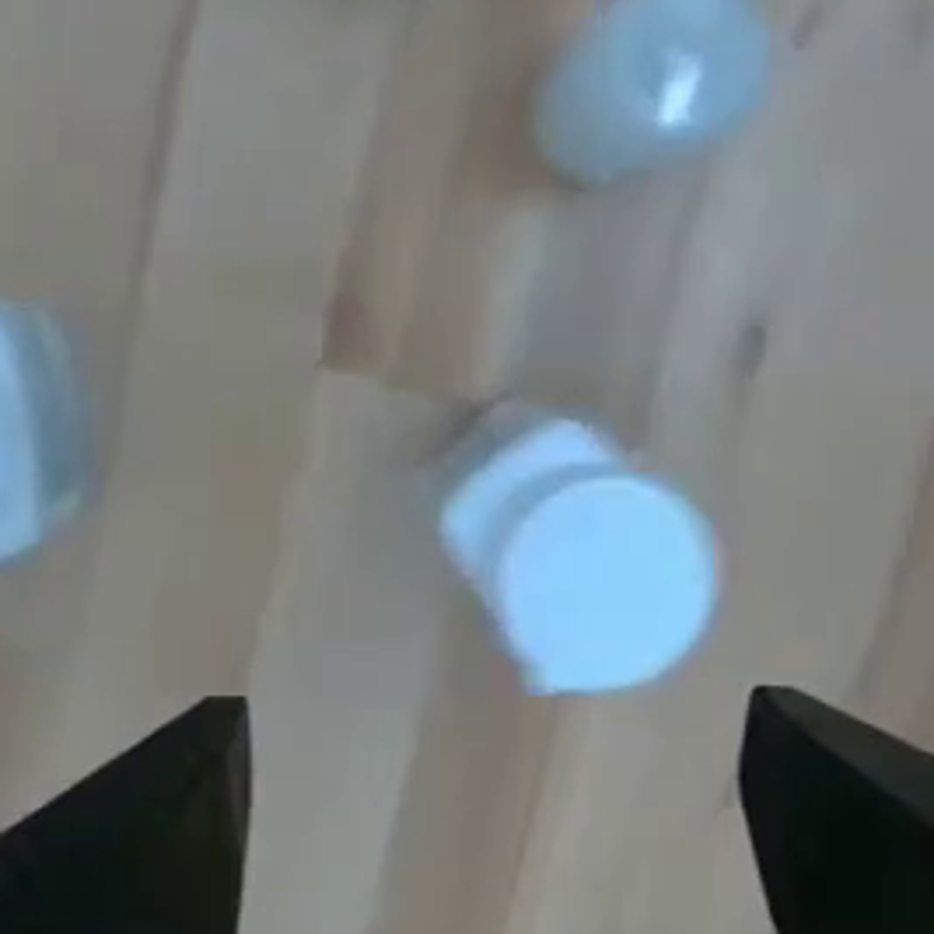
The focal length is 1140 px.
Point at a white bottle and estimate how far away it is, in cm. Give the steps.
Location: (652, 85)
Edges: (613, 1), (688, 151)
Size in the image = √((688 − 613)² + (151 − 1)²) = 168 px
Real size ≈ 3.2 cm
Distance from the camera = focal length × real size / size in the image = 1140 × 3.2 / 168 = 21.7 cm
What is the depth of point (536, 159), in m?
0.26
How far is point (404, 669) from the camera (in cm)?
28.9
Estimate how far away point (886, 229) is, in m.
0.28
